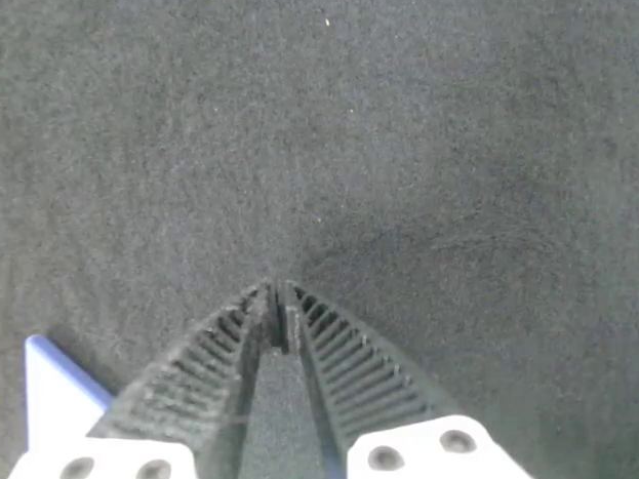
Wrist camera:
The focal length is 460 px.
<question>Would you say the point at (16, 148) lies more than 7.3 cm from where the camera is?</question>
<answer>Yes.</answer>
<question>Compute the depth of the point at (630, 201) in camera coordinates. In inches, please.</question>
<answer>Somewhere near 5.9 in.</answer>
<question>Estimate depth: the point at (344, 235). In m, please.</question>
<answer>0.144 m.</answer>
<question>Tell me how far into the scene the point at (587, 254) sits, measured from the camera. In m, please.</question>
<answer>Close to 0.148 m.</answer>
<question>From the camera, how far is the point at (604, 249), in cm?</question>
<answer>Around 14.9 cm.</answer>
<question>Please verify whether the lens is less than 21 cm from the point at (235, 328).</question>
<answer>Yes.</answer>
